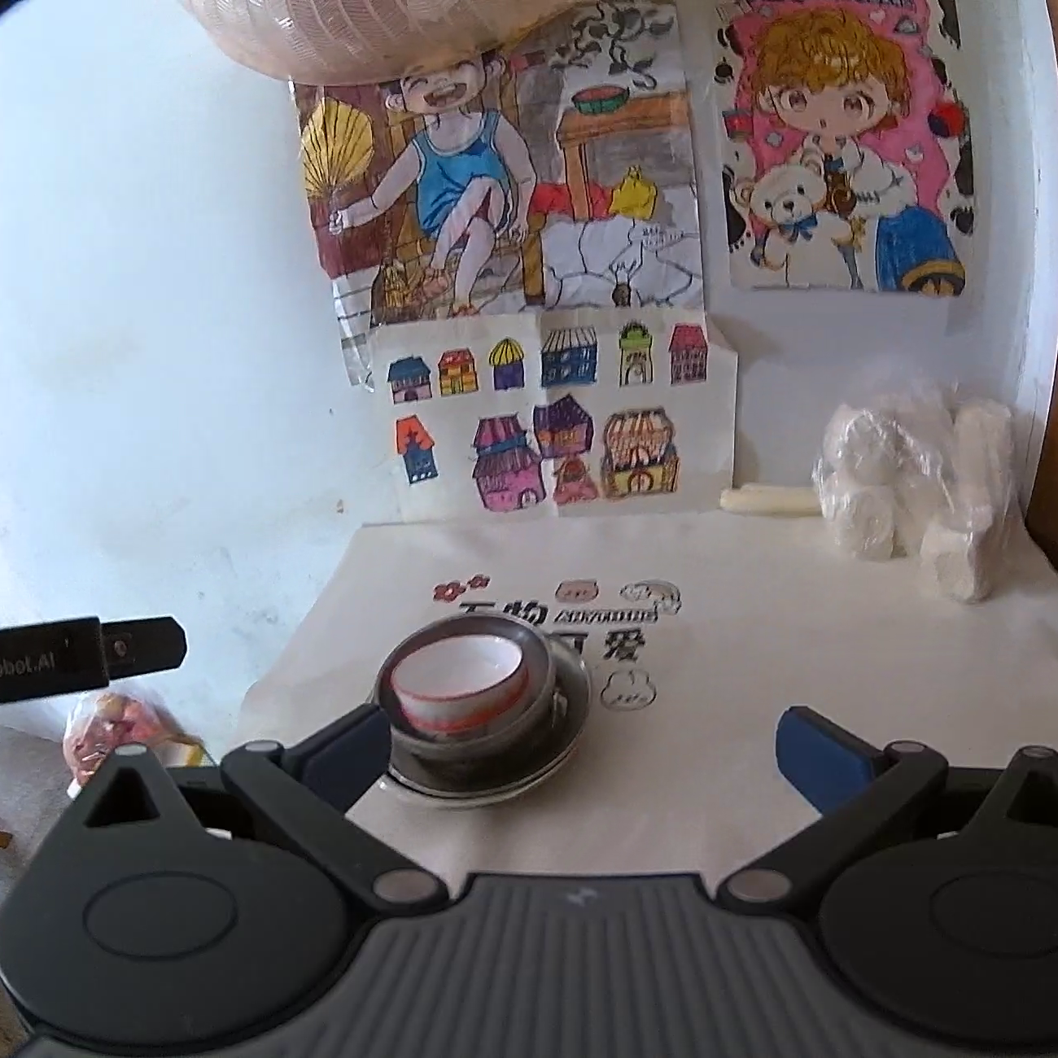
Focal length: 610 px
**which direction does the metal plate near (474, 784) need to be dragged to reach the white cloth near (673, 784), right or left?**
Right.

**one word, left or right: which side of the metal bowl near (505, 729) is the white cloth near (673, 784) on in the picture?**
Right.

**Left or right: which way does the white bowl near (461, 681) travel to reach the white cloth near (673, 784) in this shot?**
Right.

